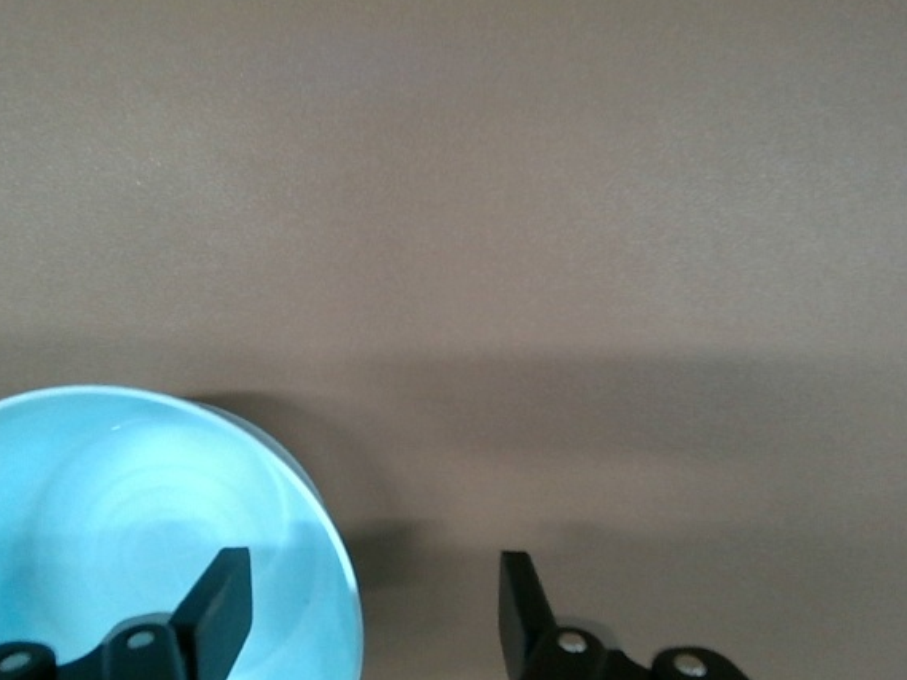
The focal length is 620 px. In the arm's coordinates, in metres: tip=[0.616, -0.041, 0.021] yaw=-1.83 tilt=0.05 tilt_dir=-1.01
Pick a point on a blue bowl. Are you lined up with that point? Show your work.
Blue bowl: pixel (70, 510)
Going straight down, the gripper lands at: (380, 548)
Offset right in the image ≈ -0.088 m
Offset up in the image ≈ 0.016 m
Image right, in the arm's axes = (cos(yaw), sin(yaw)) = (cos(-1.83), sin(-1.83)) = (-0.256, -0.967)
Image up, in the arm's axes = (-sin(yaw), cos(yaw)) = (0.967, -0.256)
Move = offset right × image right + offset up × image up = -0.088 × (-0.256, -0.967) + 0.016 × (0.967, -0.256) = (0.038, 0.081) m
New position = tip + move = (0.616, -0.041) + (0.038, 0.081) = (0.654, 0.040) m
Length of the move = √(0.038² + 0.081²) = 0.089 m
Lined up (within 0.02 m)? 0.089 ≥ 0.02, so no
